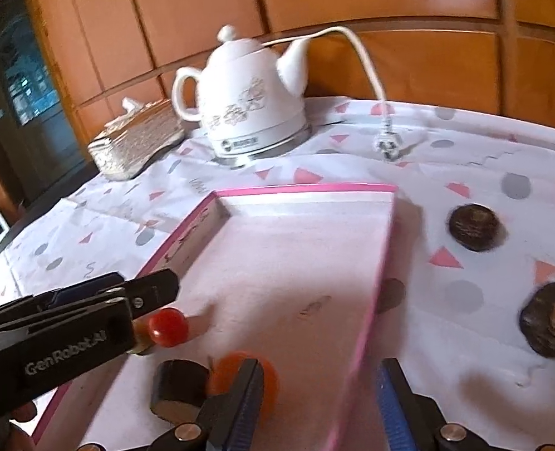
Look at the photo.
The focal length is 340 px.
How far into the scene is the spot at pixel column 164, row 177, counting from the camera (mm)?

Somewhere near 538 millimetres.

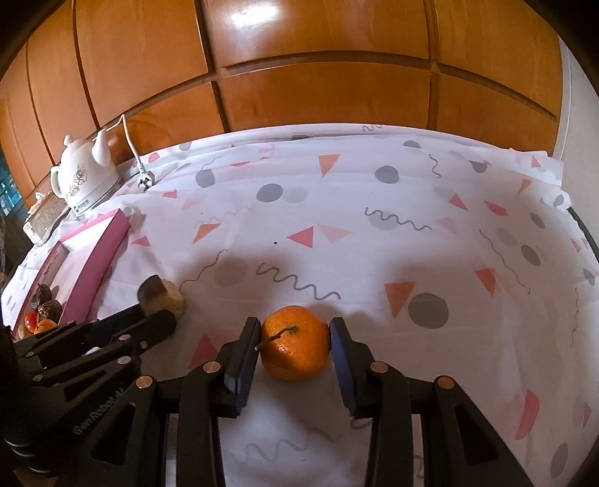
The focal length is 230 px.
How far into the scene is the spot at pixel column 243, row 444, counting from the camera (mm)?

Somewhere near 94 millimetres.

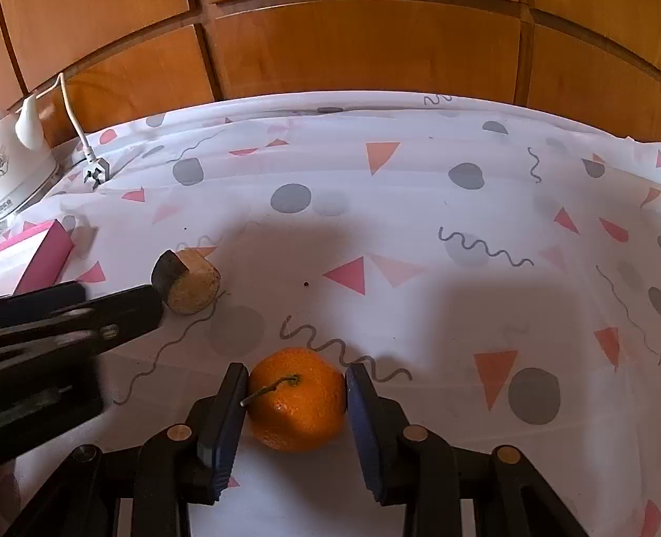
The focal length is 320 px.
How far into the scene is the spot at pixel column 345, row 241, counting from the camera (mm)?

Somewhere near 205 millimetres.

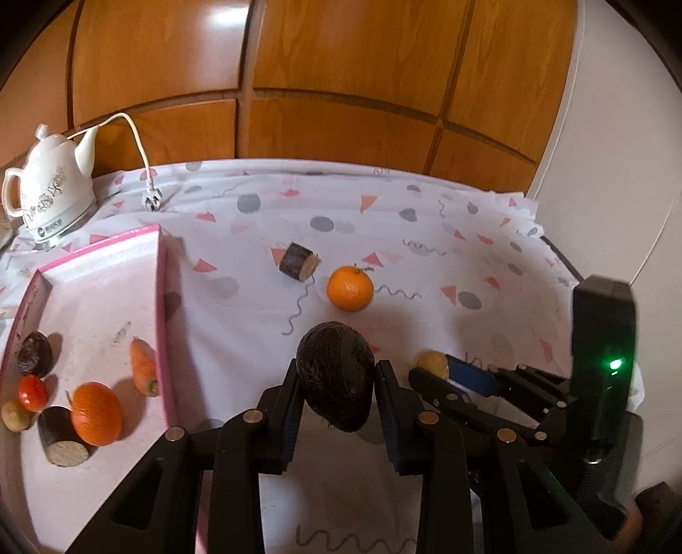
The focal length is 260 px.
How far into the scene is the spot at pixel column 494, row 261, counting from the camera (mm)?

Somewhere near 364 millimetres.

